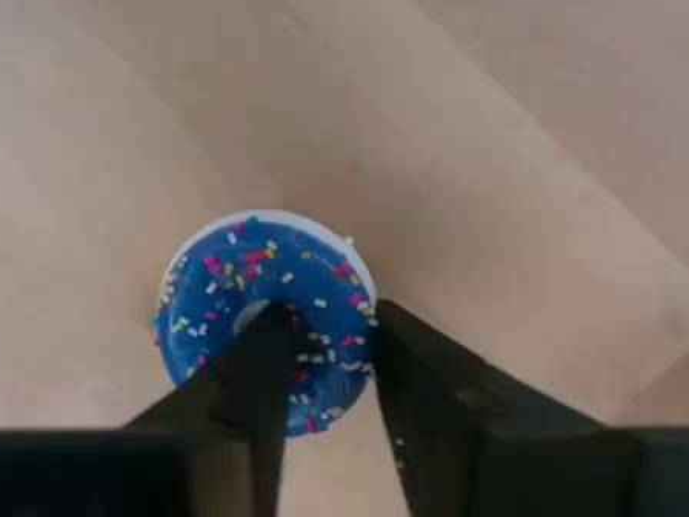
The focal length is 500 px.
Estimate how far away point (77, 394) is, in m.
0.131
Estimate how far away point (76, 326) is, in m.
0.126
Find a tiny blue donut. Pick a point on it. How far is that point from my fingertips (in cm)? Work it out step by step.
Where the fingertips would meet: pixel (342, 323), depth ≈ 10.9 cm
Tiny blue donut: pixel (256, 262), depth ≈ 9.6 cm
Ahead = object depth - fingertip depth = 9.6 - 10.9 = -1.3 cm
Right of the fingertips ≈ -1.8 cm
Down from the fingertips ≈ -1.4 cm
Total distance = √(ahead² + right² + down²) = √((-1.3)² + (-1.8)² + (-1.4)²) = 2.6 cm
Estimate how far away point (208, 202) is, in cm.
11.8
